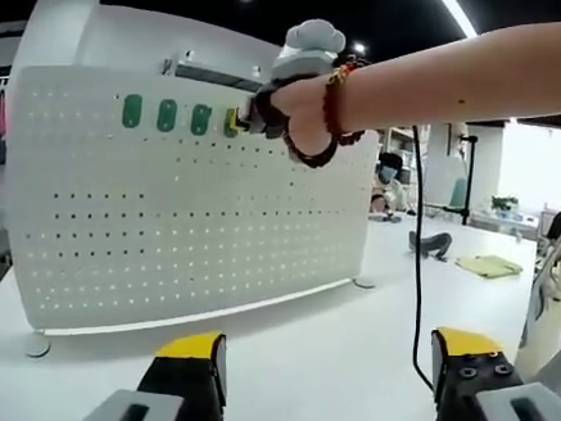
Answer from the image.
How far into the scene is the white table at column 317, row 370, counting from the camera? 31.9cm
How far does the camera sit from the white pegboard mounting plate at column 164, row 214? 36.6cm
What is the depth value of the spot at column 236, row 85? 249.7cm
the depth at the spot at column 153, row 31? 211.3cm
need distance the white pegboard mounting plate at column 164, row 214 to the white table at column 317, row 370 30.0cm
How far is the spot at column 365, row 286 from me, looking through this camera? 60.7cm
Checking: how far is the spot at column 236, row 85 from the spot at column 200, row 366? 277.4cm
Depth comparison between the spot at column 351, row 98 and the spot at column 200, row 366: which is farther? the spot at column 351, row 98
